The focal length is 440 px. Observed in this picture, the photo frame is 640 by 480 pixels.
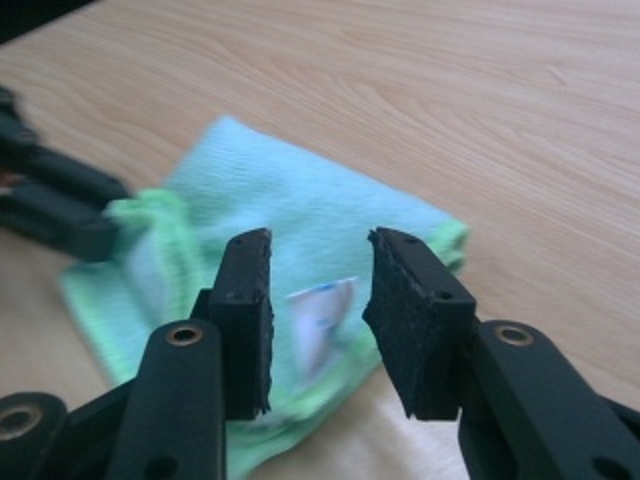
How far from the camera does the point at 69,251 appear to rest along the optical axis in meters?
0.152

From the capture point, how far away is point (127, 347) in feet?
0.515

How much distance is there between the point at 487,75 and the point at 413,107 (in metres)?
0.050

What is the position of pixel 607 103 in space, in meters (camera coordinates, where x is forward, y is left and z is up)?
(0.226, -0.141, 0.068)

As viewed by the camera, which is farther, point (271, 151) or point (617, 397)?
point (271, 151)

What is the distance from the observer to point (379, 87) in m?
0.264

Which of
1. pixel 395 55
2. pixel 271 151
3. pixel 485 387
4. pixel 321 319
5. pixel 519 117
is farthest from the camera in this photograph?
pixel 395 55

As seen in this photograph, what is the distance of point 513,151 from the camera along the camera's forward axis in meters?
0.211

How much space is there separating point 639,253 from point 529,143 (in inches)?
2.81

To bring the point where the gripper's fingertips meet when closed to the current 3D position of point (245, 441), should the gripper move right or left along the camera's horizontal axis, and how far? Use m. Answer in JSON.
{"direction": "left", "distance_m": 0.019}

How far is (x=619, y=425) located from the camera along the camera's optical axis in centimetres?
5.2

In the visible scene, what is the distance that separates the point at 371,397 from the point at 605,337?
77 mm

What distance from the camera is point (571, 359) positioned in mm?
142

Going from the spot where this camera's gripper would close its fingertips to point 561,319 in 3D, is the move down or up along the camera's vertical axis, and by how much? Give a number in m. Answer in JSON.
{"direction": "down", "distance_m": 0.020}

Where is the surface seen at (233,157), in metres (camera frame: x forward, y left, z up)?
(0.175, 0.036, 0.034)

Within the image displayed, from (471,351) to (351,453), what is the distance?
0.077m

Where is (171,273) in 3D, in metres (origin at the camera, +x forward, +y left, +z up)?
(0.146, 0.051, -0.011)

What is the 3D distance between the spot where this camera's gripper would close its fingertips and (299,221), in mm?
49

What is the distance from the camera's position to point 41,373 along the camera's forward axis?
0.525 ft

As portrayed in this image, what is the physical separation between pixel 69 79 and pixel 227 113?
0.566 ft

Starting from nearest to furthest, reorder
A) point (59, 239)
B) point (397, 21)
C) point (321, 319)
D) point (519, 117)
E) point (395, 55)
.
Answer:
point (321, 319), point (59, 239), point (519, 117), point (395, 55), point (397, 21)

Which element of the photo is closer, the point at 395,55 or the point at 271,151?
the point at 271,151

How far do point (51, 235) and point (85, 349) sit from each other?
0.048 metres

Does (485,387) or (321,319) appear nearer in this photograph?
(485,387)

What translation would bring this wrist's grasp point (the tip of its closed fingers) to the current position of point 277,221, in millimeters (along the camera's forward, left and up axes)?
(50, 16, 14)

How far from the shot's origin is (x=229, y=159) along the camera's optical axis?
17.5 centimetres

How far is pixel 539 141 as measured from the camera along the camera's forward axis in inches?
8.40
